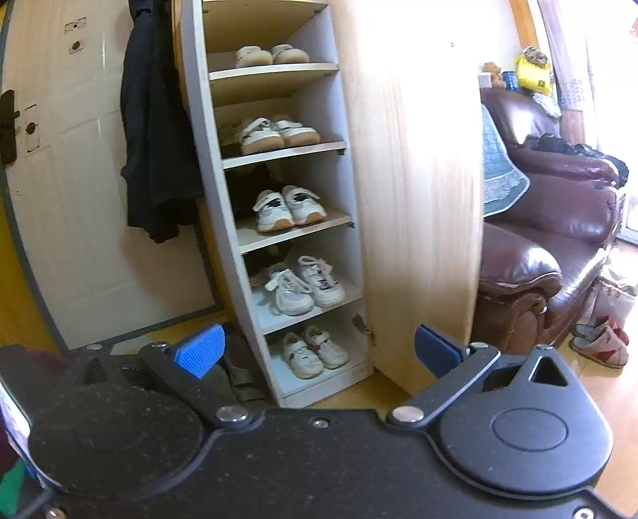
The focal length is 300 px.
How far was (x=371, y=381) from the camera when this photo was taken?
2.654ft

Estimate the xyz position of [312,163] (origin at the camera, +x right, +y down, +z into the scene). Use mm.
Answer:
(-25, -255, 733)

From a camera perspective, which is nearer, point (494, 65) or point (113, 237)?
point (113, 237)

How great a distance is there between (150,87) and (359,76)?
631 mm

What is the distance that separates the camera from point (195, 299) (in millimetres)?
1237

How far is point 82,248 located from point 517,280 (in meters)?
1.419

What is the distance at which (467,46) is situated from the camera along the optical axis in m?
0.277

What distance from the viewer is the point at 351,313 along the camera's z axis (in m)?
0.801

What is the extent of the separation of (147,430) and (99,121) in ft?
4.215

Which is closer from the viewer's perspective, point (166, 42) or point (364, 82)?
point (364, 82)

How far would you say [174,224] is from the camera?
0.860m

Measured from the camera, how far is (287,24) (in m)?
0.529

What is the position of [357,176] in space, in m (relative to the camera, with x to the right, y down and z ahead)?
(0.072, -0.176, 0.584)

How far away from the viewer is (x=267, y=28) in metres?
0.539

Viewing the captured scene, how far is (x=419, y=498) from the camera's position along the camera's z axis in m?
0.035

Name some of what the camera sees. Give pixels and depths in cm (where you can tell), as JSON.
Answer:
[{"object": "maroon leather sofa", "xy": [558, 224], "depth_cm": 85.8}, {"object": "cream door", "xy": [68, 200]}, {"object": "dark coat", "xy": [156, 132], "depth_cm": 67.2}, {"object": "tall shoe cabinet", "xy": [217, 168], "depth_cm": 46.9}]

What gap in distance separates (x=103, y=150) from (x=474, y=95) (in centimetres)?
122.2
